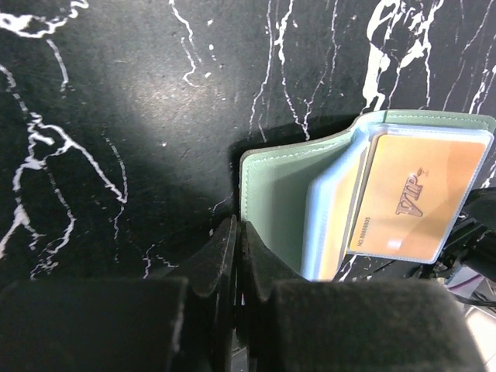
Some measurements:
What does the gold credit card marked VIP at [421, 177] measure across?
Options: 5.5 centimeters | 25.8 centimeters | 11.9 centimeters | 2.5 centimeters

5.5 centimeters

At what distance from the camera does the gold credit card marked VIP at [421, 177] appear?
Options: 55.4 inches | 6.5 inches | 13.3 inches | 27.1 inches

6.5 inches

